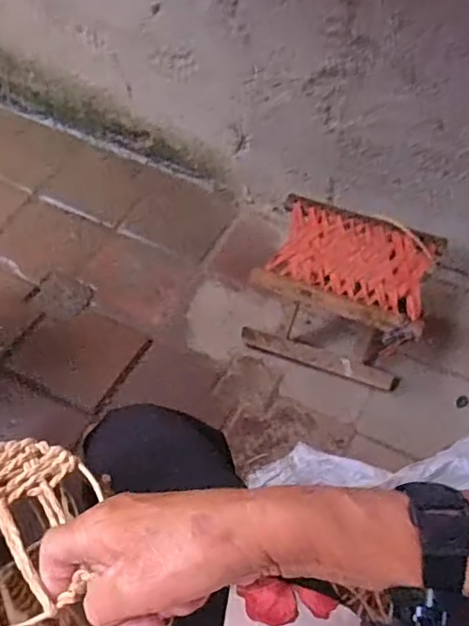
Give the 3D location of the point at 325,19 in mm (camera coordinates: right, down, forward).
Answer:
(144, -466, 1128)

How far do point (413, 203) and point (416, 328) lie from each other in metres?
0.43

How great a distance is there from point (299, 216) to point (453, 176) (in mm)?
338

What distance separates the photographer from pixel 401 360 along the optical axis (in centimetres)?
122.2

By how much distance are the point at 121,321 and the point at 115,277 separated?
0.402 feet

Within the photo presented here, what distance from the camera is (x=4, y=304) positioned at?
1186 millimetres

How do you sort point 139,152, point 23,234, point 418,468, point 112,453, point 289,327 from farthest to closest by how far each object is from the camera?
point 139,152 > point 23,234 > point 289,327 > point 418,468 > point 112,453

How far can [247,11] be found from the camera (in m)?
1.19

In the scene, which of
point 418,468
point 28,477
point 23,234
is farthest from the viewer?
point 23,234

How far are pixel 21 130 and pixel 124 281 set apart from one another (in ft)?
1.79

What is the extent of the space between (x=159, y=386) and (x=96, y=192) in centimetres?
55.3

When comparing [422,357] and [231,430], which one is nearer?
[231,430]

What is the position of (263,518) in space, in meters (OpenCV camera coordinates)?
(0.013, 0.092, 0.262)

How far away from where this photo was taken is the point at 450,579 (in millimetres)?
267

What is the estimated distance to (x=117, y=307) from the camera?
4.009 feet

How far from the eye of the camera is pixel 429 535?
270mm

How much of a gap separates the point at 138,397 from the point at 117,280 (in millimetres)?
292

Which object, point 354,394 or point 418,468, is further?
point 354,394

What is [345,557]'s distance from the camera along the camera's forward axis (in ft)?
0.89

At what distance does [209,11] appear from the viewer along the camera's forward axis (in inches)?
47.93

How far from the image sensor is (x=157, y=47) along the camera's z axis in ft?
4.31

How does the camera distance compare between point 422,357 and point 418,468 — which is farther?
point 422,357

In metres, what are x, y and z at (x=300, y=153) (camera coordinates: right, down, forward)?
(0.131, -0.312, 1.346)
